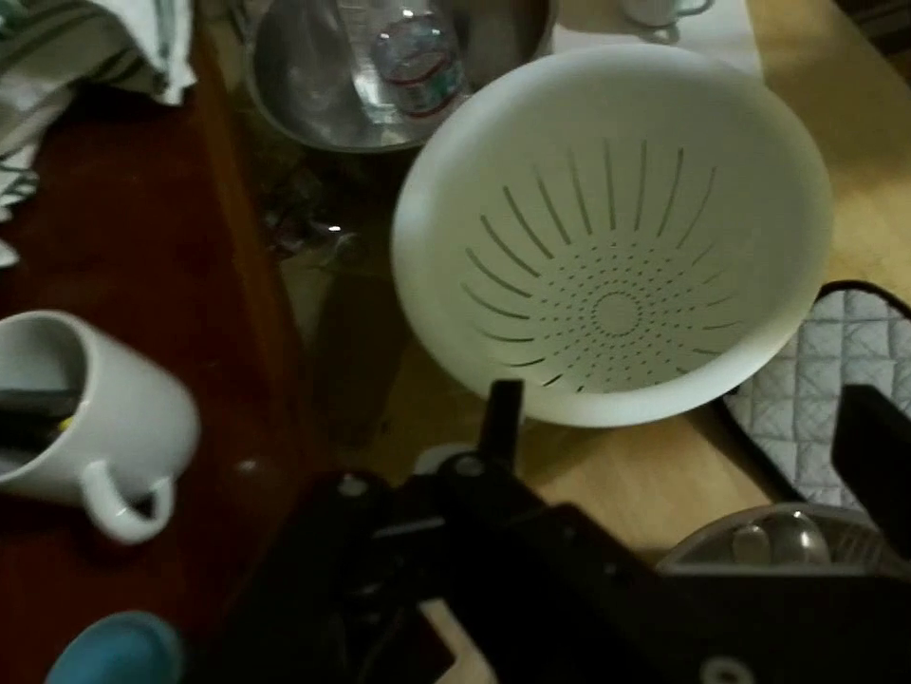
- Can the hand, opened 100 millimetres, get around the white colander near (612, 408)? Write 1 for yes and 0 for no.
= 0
- From this vantage point, how far off is the white colander near (612, 408)? In mm, please. Just the number.
= 374
